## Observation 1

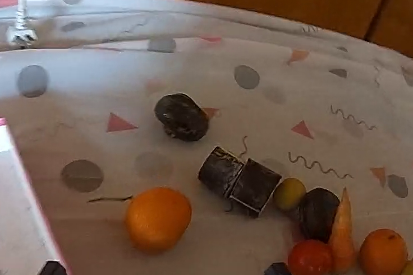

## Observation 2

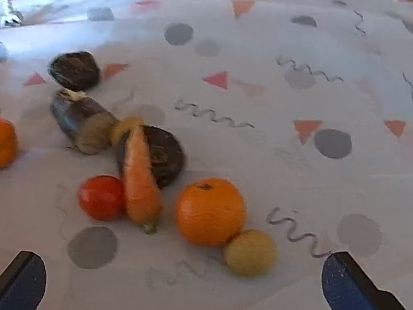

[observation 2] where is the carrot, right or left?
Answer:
left
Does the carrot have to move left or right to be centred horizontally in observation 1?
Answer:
left
